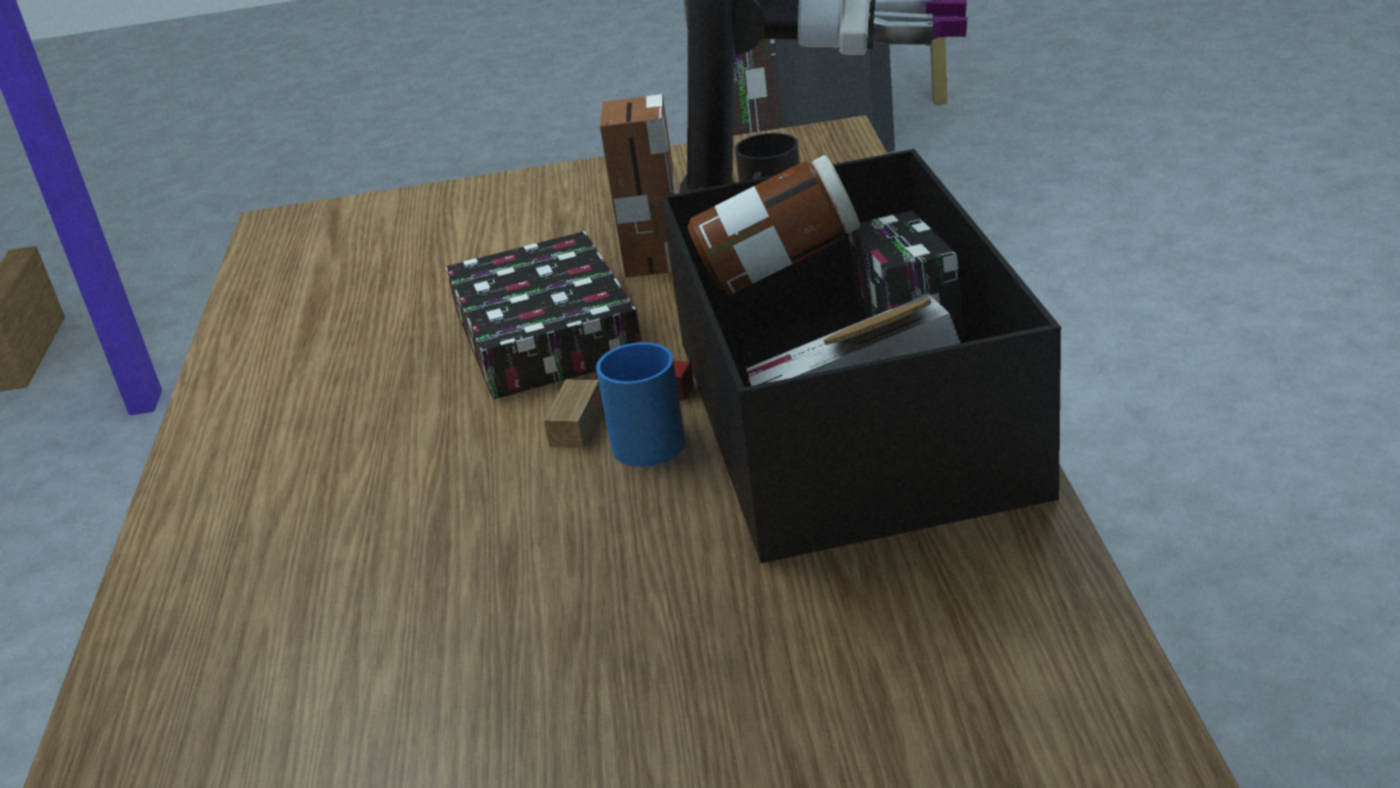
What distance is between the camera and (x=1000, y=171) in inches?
144.74

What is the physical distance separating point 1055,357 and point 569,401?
0.477 meters

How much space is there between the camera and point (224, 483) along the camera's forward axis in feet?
4.670

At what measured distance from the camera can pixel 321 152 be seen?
4345mm

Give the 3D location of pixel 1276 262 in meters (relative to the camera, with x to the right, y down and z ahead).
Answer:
(1.228, -0.280, 3.135)

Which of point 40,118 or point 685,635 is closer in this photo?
point 685,635

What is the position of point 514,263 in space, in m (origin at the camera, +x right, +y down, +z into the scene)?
(-0.204, -0.143, 1.616)

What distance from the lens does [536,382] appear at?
1.499 metres

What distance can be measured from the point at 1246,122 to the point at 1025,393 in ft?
9.461

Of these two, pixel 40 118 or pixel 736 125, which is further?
pixel 736 125

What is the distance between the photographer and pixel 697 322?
1.340 meters

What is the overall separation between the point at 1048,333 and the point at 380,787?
0.611 meters

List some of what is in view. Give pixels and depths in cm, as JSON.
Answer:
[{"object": "coaster", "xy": [877, 321], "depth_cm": 121.4}, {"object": "box", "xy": [639, 179], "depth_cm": 161.9}]

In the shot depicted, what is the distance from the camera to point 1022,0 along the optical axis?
4727mm

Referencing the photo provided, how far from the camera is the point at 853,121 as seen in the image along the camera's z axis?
1989 millimetres

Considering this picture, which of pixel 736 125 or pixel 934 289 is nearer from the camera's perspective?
pixel 934 289

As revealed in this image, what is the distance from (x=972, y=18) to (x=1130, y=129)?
1016 millimetres

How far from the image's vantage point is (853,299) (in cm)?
154.6
